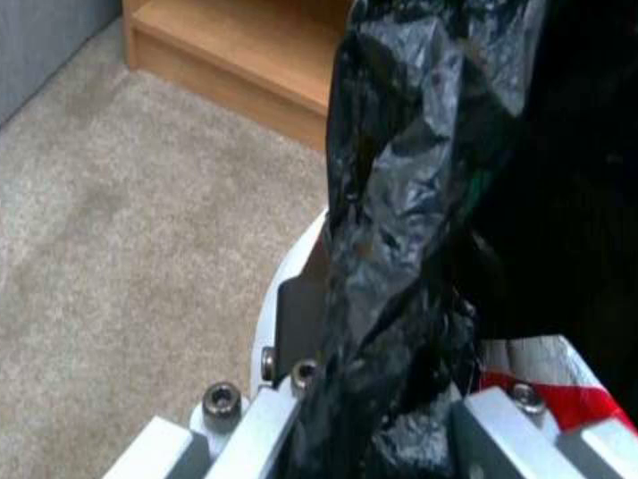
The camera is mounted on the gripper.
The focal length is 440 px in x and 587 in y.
Tell me the distance from the camera to point (160, 79). [inches] A rough figure will do.
=> 27 inches
Tell me how far into the scene point (180, 16) sits, measured from the camera. [inches] A rough figure will do.
=> 26 inches
How far does the camera sit from point (246, 88)? [inches] A rough figure will do.
=> 26 inches
What's the depth to point (175, 122)? [inches] A rough figure will do.
=> 25 inches
between point (133, 141) and point (188, 391) which is further from camera
=> point (133, 141)
Depth estimate for point (130, 44), please. [inches] A rough figure will do.
=> 26 inches
